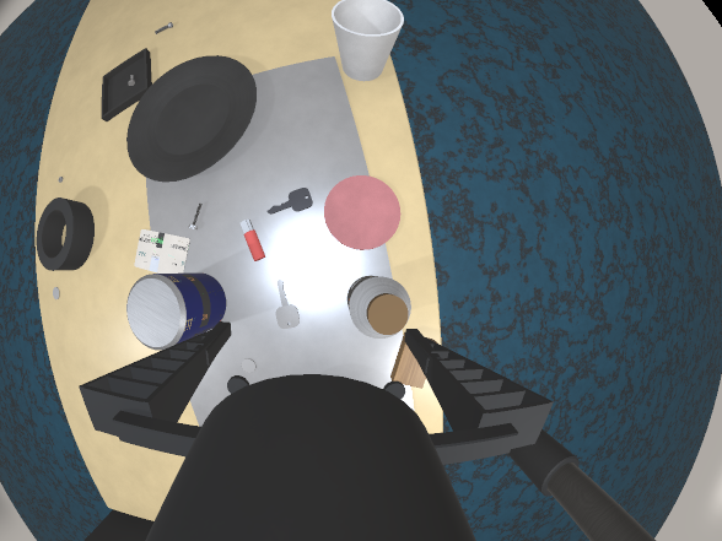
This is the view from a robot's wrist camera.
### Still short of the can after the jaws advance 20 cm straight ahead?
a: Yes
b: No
b

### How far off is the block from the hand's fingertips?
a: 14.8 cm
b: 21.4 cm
b

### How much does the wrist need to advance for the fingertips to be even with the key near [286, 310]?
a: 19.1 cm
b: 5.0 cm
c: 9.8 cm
a

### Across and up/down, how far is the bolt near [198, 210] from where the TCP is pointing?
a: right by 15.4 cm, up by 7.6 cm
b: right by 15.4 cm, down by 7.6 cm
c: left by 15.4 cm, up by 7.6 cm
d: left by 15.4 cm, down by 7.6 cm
c

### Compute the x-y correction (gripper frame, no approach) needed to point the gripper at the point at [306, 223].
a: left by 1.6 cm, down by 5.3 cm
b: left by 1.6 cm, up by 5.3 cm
b

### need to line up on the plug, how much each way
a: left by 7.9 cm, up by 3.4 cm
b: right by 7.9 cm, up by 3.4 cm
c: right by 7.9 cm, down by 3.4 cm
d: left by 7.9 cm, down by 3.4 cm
a

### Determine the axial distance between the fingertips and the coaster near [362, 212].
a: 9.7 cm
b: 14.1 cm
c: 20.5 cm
c

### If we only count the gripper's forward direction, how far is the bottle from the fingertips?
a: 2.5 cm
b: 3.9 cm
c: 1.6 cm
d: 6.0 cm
d

